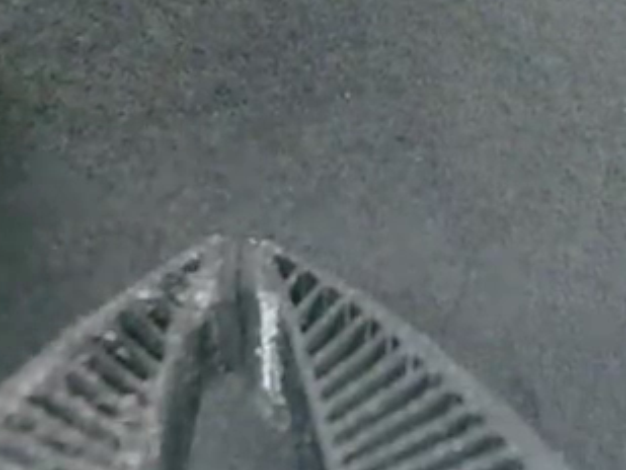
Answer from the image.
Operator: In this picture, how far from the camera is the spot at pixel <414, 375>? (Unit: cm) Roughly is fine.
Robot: 11 centimetres.
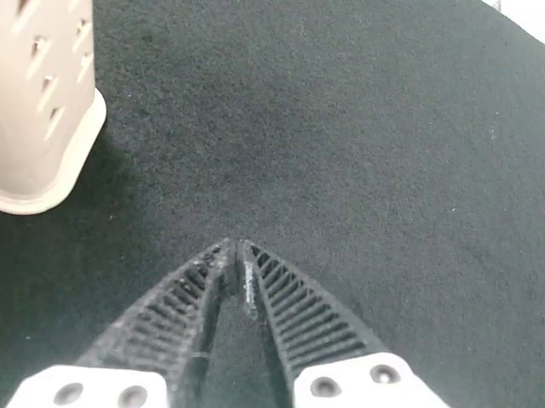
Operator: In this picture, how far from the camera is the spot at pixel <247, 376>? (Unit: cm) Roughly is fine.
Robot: 19 centimetres.
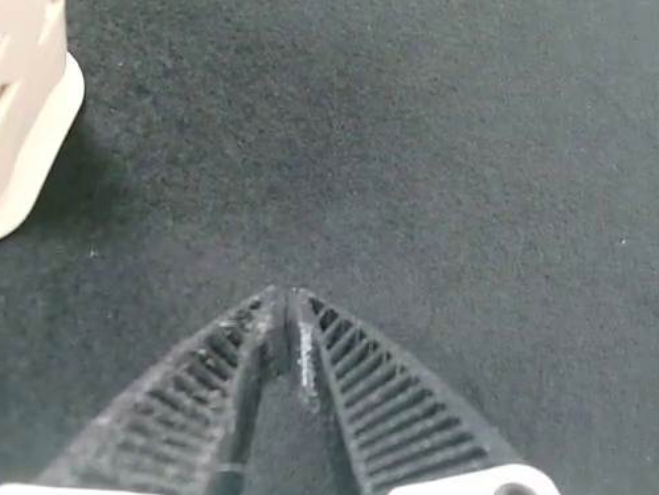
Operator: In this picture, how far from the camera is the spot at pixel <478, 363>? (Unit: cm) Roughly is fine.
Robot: 23 centimetres.
